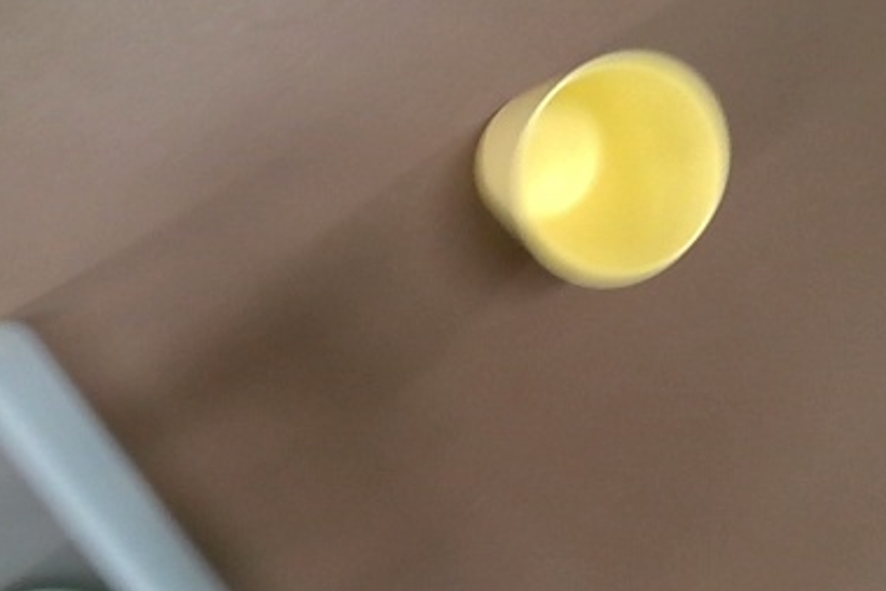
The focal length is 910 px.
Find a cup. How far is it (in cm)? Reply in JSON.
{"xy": [604, 164], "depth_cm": 37.8}
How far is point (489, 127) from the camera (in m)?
0.37
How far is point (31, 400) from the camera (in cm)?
31.7
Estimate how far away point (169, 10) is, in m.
0.34
